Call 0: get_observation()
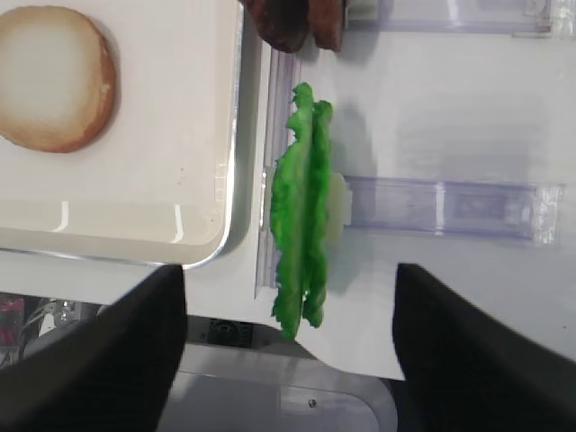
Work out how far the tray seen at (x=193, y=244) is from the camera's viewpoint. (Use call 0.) 29.9 centimetres, roughly.
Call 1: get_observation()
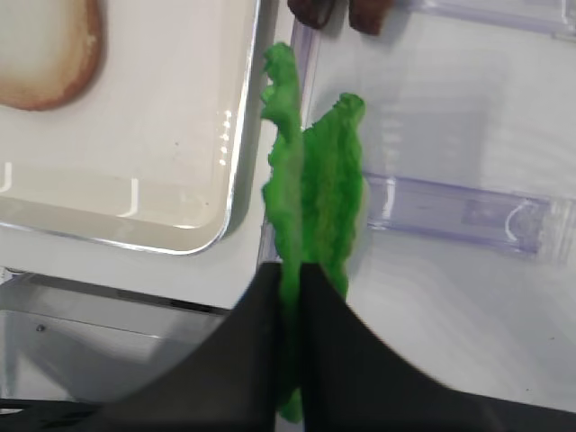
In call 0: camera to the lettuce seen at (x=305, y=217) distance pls It's about 18.0 centimetres away.
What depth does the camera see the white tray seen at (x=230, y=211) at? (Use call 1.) Close to 25.2 centimetres.
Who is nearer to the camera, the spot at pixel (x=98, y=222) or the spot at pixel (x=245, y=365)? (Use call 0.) the spot at pixel (x=98, y=222)
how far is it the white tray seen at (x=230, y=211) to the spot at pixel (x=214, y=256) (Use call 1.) ~4.5 centimetres
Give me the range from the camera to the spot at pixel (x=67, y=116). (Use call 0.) About 28.8 centimetres from the camera.
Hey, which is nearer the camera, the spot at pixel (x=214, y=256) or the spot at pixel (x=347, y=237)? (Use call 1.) Looks like the spot at pixel (x=347, y=237).
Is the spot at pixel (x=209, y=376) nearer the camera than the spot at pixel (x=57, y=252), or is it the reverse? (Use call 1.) Should be the spot at pixel (x=209, y=376).
